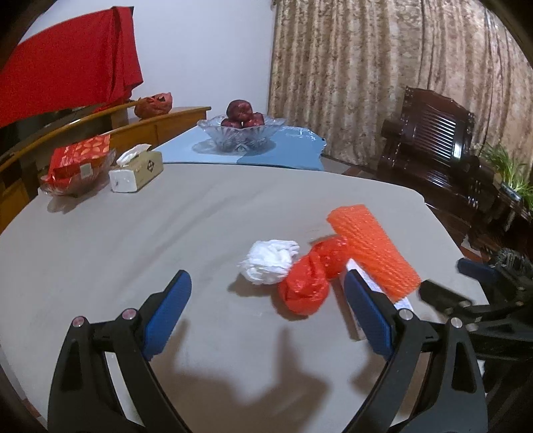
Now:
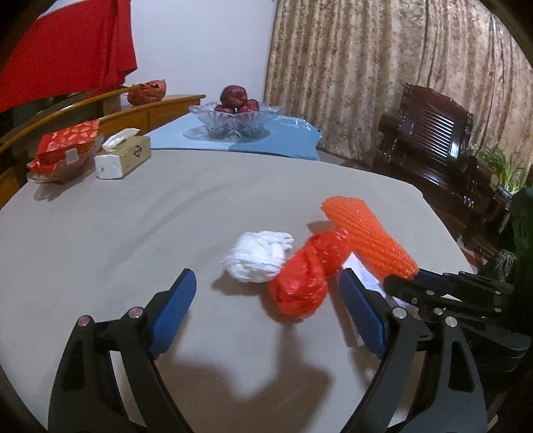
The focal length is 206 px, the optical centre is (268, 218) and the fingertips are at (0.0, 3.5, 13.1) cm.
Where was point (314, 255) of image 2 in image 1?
[317, 260]
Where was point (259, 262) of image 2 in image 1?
[270, 266]
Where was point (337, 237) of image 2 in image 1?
[338, 244]
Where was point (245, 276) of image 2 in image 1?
[258, 278]
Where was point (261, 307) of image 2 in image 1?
[272, 306]
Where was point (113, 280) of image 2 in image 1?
[131, 288]
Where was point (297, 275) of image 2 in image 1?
[303, 276]
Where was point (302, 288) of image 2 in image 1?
[307, 287]
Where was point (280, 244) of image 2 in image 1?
[287, 251]
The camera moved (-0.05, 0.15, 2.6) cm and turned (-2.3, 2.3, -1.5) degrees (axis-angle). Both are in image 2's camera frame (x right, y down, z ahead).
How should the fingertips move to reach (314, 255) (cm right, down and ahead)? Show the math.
Match in image 1: (317, 260)
Lens distortion: small
With the camera's turn undone = (317, 260) rotated by (2.3, -2.3, 1.5) degrees = (307, 252)
Disparity in x = 307 - 314 = -7 px, too small to triangulate
Depth ≈ 16.0 cm
Right of the camera ≈ 3.7 cm
Down from the camera ≈ 3.0 cm
From the fingertips = (right, down, depth) - fingertips = (3.7, 3.0, 16.0) - (0.0, 3.5, 13.1) = (3.7, -0.5, 2.9) cm
Between the fingers? no
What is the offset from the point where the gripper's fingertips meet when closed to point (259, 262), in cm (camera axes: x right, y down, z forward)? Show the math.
Match in image 1: (270, 266)
Lens distortion: small
With the camera's turn undone = (270, 266) rotated by (2.3, -2.3, 1.5) degrees = (261, 257)
Disparity in y = 257 - 262 = -5 px, too small to triangulate
Depth ≈ 15.1 cm
Right of the camera = (x - centre x) * depth / focal length = (259 - 268) * 15.1 / 206 = -0.7 cm
Down from the camera = (y - centre y) * depth / focal length = (262 - 218) * 15.1 / 206 = 3.2 cm
From the fingertips = (right, down, depth) - fingertips = (-0.7, 3.2, 15.1) - (0.0, 3.5, 13.1) = (-0.7, -0.3, 2.0) cm
Between the fingers? no
